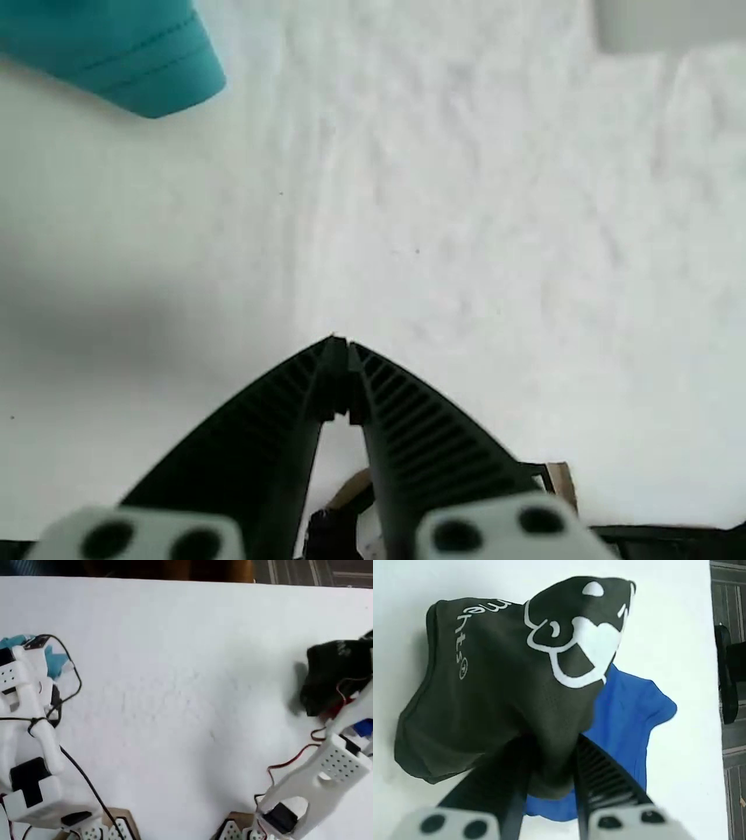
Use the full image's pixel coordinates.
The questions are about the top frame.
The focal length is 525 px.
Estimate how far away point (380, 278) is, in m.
0.202
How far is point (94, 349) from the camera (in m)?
0.213
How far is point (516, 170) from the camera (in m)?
0.181
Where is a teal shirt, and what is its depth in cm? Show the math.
Location: (128, 52)
Edges: (13, 59), (217, 59)
Size in pixels = 217 - 13 = 204 px
True size ≈ 5.3 cm
Distance = focal length × true size / size in pixels = 525 × 5.3 / 204 = 13.6 cm
